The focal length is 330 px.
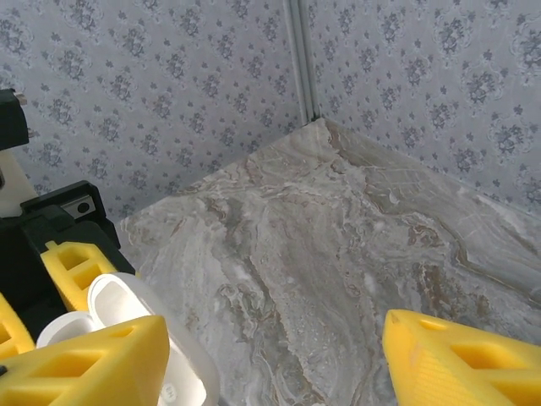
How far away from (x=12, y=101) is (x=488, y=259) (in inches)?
20.74

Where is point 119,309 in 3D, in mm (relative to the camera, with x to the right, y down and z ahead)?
(-54, 38, 117)

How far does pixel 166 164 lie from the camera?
759 millimetres

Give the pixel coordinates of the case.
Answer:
(188, 362)

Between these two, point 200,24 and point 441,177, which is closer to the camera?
point 441,177

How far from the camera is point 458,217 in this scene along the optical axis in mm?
515

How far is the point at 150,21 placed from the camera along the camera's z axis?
0.606 metres

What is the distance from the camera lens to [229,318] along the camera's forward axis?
1.533ft

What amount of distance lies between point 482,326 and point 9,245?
0.457 meters

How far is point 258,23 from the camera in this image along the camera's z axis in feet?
2.336

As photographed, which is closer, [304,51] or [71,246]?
[71,246]

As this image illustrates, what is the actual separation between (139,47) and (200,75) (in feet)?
0.427

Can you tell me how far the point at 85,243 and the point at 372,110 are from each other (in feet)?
2.178

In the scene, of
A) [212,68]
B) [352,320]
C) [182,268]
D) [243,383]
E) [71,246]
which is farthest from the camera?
[212,68]

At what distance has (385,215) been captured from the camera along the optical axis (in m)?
0.552

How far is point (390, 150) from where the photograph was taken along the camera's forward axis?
680mm

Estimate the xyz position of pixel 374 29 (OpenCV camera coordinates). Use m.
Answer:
(0.185, -0.312, 0.590)

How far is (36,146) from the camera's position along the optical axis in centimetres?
60.7
